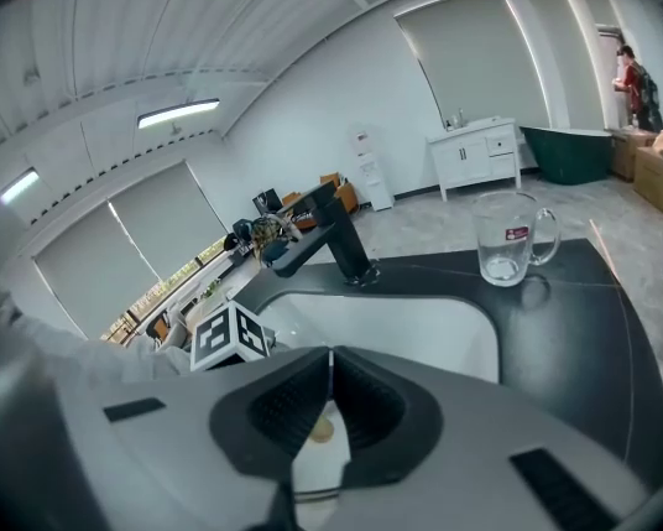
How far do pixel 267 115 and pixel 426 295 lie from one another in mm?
3819

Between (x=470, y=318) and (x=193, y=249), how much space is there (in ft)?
14.17

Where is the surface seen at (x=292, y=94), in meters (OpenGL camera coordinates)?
(-0.619, 2.695, -2.264)

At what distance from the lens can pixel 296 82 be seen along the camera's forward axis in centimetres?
210.7

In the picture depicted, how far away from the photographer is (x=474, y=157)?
62.11 inches

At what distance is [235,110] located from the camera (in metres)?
2.72

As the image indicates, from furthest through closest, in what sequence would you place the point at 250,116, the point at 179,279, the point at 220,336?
1. the point at 179,279
2. the point at 250,116
3. the point at 220,336

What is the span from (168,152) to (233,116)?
1473mm

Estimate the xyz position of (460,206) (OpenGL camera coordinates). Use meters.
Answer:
(1.447, 0.649, -1.785)

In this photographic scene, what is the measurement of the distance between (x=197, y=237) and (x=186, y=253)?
0.40m

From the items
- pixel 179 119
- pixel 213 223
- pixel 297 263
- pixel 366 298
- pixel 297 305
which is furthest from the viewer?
pixel 213 223

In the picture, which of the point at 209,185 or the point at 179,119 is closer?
the point at 179,119

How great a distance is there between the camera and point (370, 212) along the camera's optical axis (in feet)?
9.23

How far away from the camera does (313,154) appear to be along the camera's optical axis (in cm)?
282.8

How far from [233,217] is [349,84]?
11.211ft

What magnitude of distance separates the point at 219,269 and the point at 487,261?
4180mm

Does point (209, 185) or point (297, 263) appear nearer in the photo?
point (297, 263)

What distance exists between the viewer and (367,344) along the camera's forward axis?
0.36 m

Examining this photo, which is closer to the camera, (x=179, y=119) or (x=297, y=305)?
(x=297, y=305)

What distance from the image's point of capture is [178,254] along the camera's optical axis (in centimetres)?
308.0

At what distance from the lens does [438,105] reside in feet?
5.60

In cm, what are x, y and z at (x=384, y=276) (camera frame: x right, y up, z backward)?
(9.4, -2.0, -32.8)

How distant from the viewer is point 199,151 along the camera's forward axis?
10.019 ft
